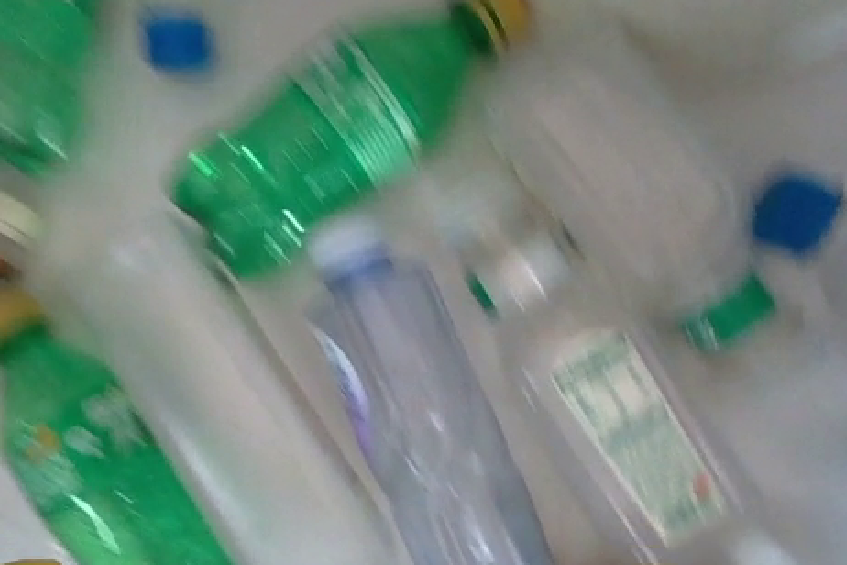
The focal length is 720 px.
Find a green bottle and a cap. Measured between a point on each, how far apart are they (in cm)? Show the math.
Green bottle: pixel (371, 99), depth: about 27.4 cm
Cap: pixel (800, 206), depth: about 27.1 cm
Difference across the image: about 16.8 cm
Depth difference = 27.4 - 27.1 = 0.3 cm
Total distance = sqrt(difference across the image^2 + depth difference^2) = sqrt(16.8^2 + 0.3^2) = 16.8 cm
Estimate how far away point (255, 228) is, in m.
0.289
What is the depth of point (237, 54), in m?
0.342
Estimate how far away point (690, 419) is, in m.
0.256
